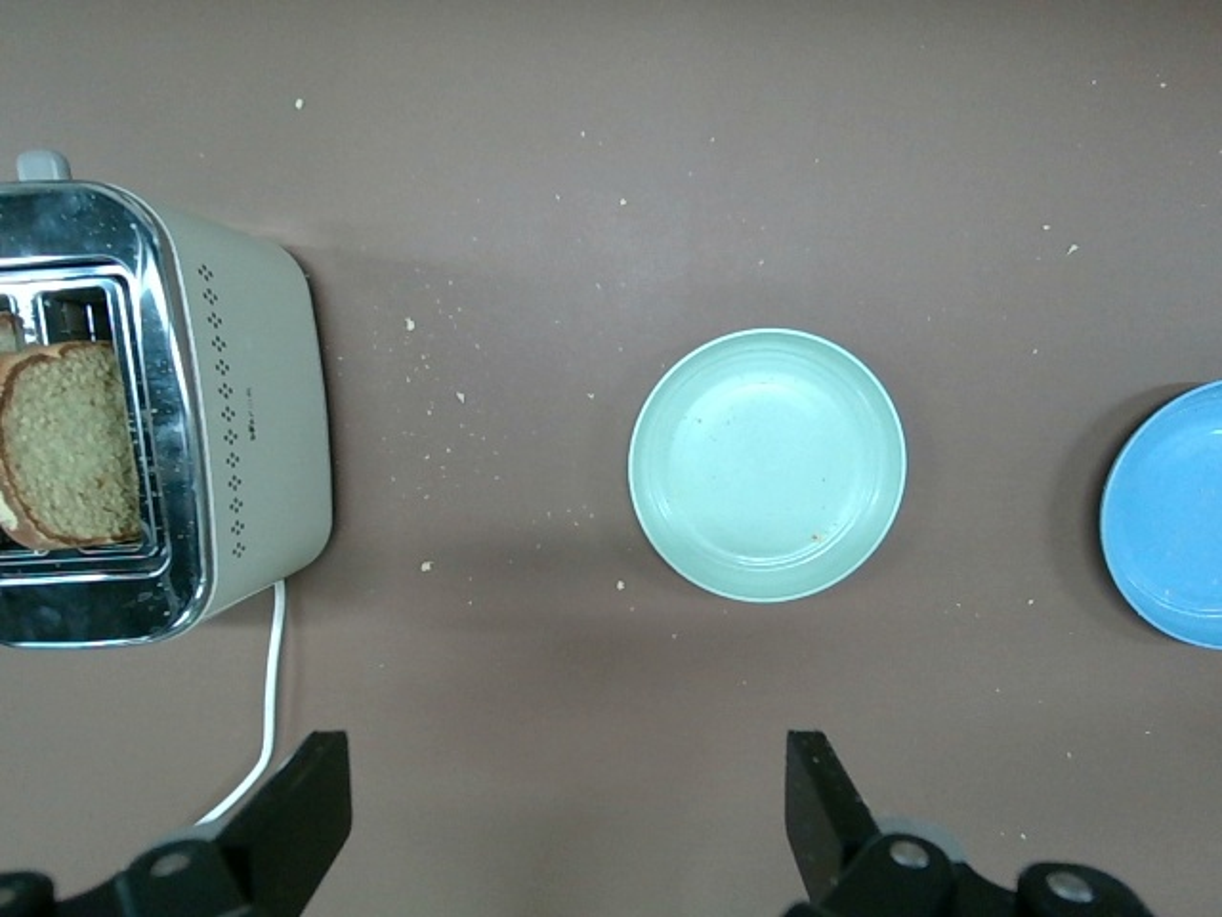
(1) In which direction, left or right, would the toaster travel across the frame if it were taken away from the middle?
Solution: Left.
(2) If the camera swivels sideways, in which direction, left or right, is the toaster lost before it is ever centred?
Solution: Right.
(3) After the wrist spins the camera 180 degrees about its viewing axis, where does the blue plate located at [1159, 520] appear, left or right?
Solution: Left.
